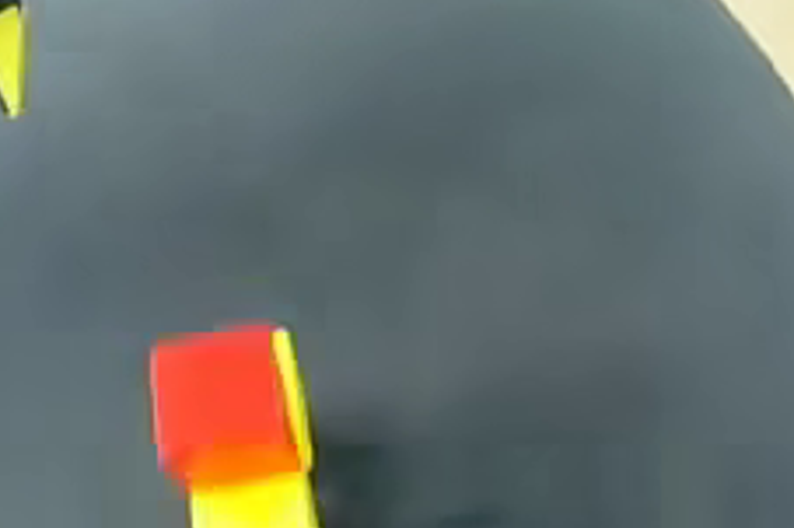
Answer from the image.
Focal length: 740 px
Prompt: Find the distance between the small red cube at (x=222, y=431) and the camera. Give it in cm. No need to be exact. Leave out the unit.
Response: 17

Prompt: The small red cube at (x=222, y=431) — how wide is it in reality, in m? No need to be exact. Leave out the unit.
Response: 0.03

